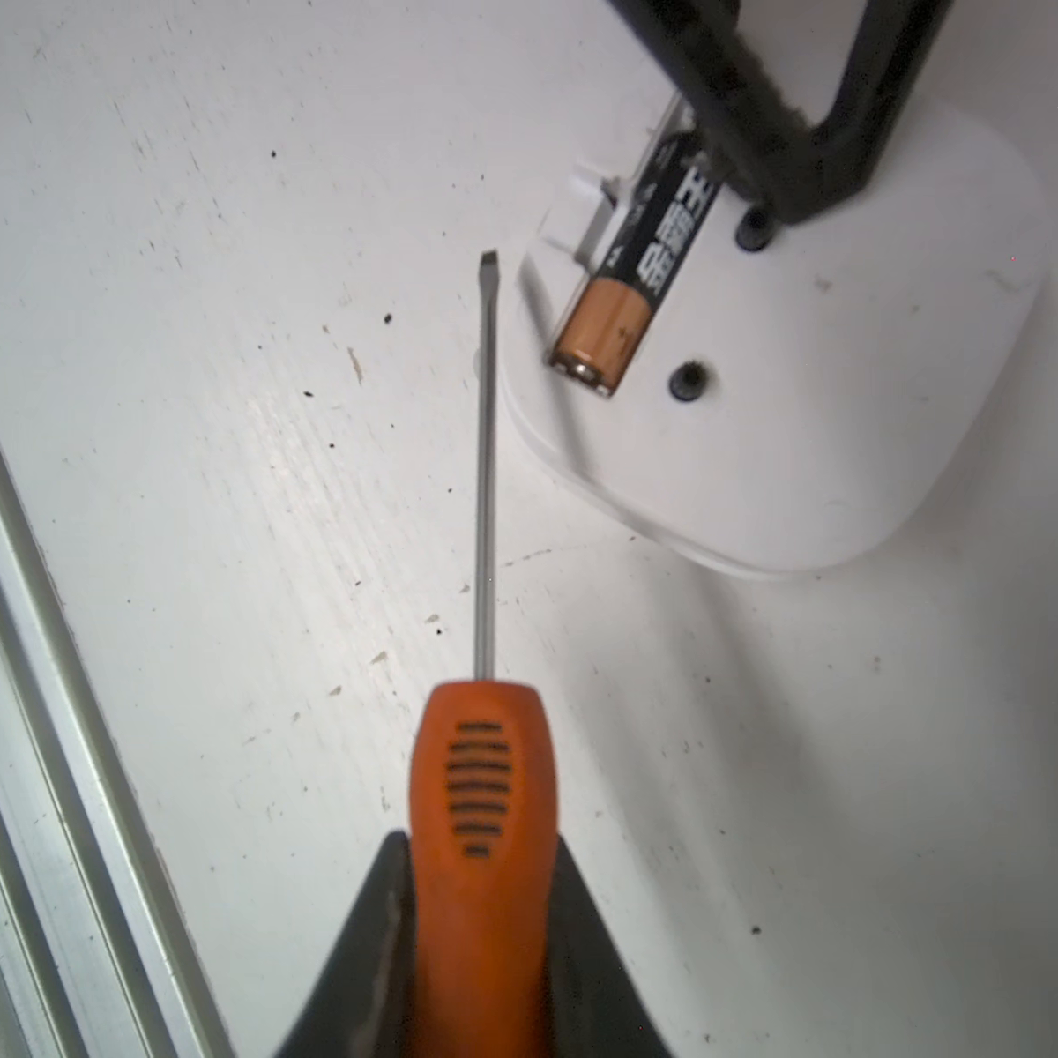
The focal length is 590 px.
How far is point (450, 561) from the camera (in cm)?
16.4
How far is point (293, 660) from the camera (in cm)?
17.2
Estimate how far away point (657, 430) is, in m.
0.12
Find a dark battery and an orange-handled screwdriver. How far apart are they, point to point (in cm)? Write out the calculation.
Dark battery: pixel (623, 295), depth ≈ 11.9 cm
Orange-handled screwdriver: pixel (482, 769), depth ≈ 7.5 cm
Difference in the image plane ≈ 7.8 cm
Depth difference = 11.9 − 7.5 = 4.4 cm
Total distance = √(difference in the image plane² + depth difference²) = √(7.8² + 4.4²) = 9.0 cm
